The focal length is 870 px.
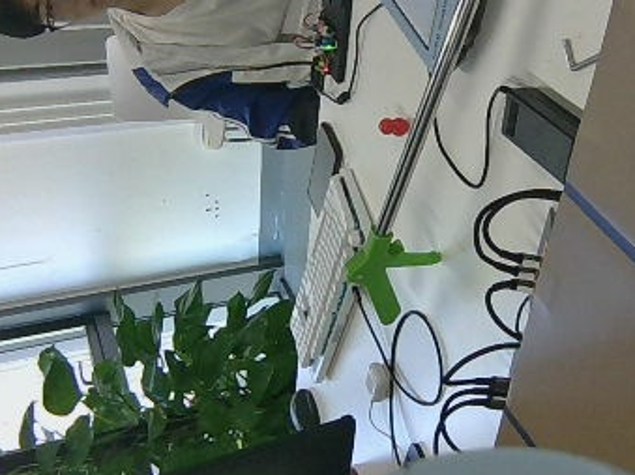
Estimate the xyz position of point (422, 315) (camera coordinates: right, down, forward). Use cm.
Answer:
(13.2, 9.8, 109.1)

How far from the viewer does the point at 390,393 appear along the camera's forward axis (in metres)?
1.24

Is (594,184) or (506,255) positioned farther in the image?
(506,255)

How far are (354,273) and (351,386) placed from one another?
0.45m

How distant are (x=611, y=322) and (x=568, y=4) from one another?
0.27 meters

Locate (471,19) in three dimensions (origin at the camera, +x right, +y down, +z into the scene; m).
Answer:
(0.138, -0.197, 0.766)

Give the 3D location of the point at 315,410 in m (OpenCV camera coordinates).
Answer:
(-0.002, 0.313, 1.593)

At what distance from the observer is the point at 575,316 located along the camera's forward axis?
64.7cm

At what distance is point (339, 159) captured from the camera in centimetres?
127.5

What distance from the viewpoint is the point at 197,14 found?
59.63 inches

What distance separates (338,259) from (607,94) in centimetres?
73.4

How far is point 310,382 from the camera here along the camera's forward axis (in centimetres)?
159.7

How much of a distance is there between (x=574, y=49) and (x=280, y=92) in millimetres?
998

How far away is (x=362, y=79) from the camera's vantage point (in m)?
1.14

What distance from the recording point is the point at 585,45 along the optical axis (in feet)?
2.26

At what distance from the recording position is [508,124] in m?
0.77

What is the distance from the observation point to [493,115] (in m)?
0.84

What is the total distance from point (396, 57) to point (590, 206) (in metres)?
0.47

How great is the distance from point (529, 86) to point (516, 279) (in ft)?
0.58
